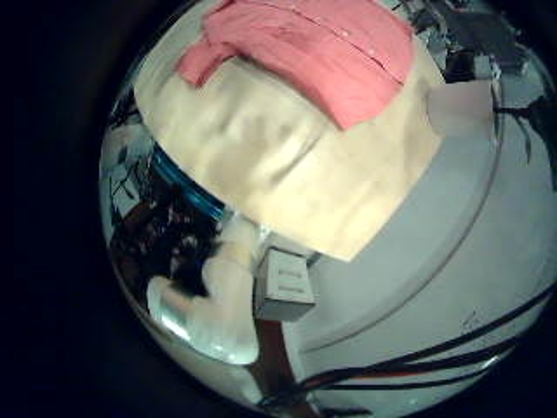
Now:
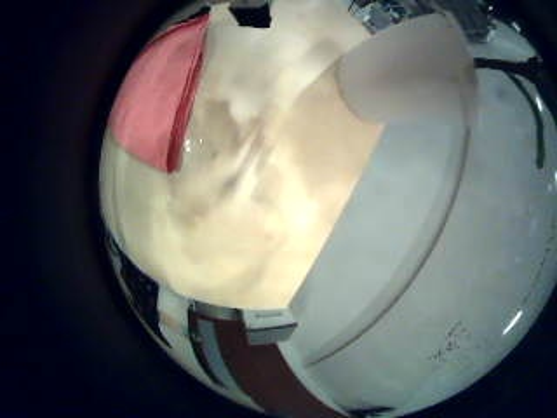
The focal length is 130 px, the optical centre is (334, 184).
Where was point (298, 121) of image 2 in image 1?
[408, 121]
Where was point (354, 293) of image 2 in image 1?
[382, 279]
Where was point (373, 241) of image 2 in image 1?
[410, 233]
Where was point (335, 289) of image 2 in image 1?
[363, 275]
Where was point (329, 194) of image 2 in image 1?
[411, 169]
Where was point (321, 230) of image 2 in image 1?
[400, 193]
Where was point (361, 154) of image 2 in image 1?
[430, 150]
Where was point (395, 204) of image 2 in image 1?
[434, 205]
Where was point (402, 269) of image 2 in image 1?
[432, 260]
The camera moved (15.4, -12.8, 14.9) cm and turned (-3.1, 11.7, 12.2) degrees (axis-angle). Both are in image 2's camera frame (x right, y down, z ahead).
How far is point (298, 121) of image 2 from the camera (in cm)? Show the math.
In image 1: (408, 121)
Lens distortion: too large to triangulate
Depth ~ 18.7 cm
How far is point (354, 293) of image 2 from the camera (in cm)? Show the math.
In image 1: (382, 279)
Lens distortion: too large to triangulate
Depth ~ 59.4 cm
